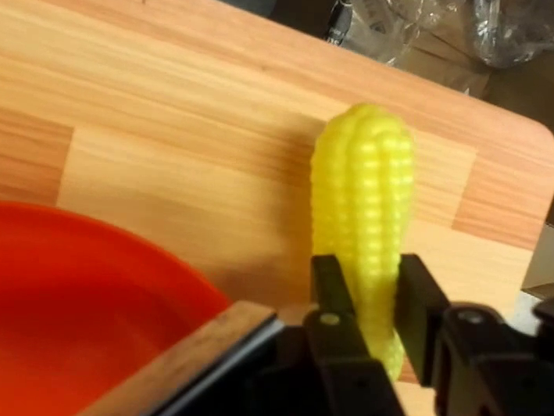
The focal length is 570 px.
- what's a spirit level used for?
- it's used to check whether a surface is level or upright.
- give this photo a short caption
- toy corn cob beside a red plate
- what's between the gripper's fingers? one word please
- corn
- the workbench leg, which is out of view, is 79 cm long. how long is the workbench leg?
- the workbench leg is 79 cm long.
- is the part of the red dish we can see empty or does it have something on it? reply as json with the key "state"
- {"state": "empty"}
- Depth to the yellow corn cob at x=364, y=176, please. Report lengths in centimeters. Return JSON.
- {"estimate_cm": 16.4}
